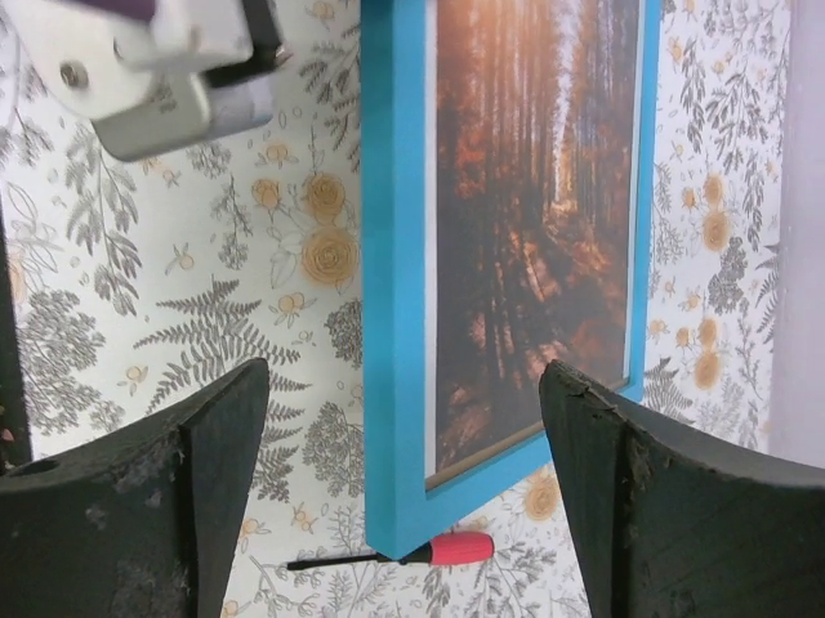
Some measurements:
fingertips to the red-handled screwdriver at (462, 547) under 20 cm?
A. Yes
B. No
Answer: B
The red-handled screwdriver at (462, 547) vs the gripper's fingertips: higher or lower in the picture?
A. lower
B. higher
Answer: A
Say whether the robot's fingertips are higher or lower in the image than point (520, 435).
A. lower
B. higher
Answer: B
